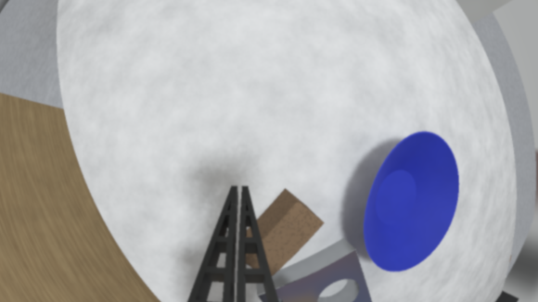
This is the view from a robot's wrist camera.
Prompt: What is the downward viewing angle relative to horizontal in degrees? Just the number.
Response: 85

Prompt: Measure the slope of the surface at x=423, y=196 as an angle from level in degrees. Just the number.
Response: 46

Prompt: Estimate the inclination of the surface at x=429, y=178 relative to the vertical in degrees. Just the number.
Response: 44

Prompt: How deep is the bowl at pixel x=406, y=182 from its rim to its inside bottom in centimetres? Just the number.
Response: 4.4

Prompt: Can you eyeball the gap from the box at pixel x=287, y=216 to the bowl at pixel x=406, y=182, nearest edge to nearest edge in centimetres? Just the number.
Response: 4.0

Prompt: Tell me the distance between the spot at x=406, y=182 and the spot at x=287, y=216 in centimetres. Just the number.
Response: 16.8

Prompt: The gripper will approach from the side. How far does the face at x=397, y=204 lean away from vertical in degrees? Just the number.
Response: 90

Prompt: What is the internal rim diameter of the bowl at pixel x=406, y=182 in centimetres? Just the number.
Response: 14.8

